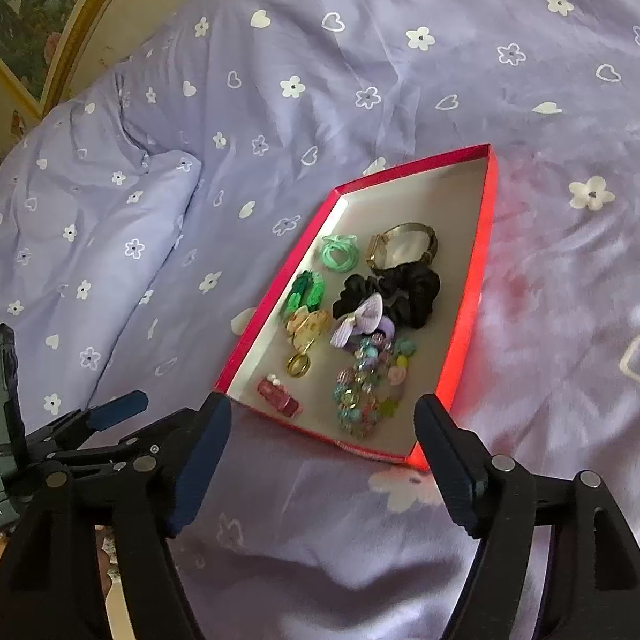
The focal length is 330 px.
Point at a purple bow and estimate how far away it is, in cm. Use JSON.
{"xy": [364, 319], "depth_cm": 21.8}
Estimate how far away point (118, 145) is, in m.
0.722
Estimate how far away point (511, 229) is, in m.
0.219
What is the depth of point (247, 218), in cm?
52.4
